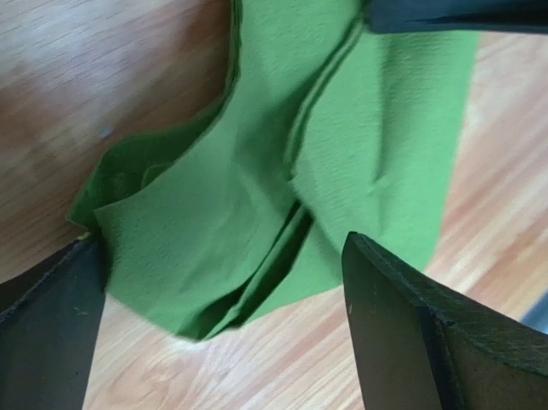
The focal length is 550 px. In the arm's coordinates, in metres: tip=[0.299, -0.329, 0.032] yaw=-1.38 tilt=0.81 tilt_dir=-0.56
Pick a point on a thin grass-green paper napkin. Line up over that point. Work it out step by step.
Thin grass-green paper napkin: pixel (224, 199)
Where the gripper would land: (206, 235)
Offset right in the picture: about 0.007 m
Offset up in the picture: about 0.009 m
Picture right, in the arm's axes = (cos(yaw), sin(yaw)) = (cos(-1.38), sin(-1.38)) = (0.190, -0.982)
Picture up, in the arm's axes = (-sin(yaw), cos(yaw)) = (0.982, 0.190)
Move = offset right * picture right + offset up * picture up = 0.007 * (0.190, -0.982) + 0.009 * (0.982, 0.190) = (0.010, -0.005) m
New position = tip + move = (0.299, -0.329) + (0.010, -0.005) = (0.309, -0.334) m
Distance to move = sqrt(0.010^2 + (-0.005)^2) = 0.011 m
Lined up to begin with (within 0.02 m)? 0.011 < 0.02, so yes
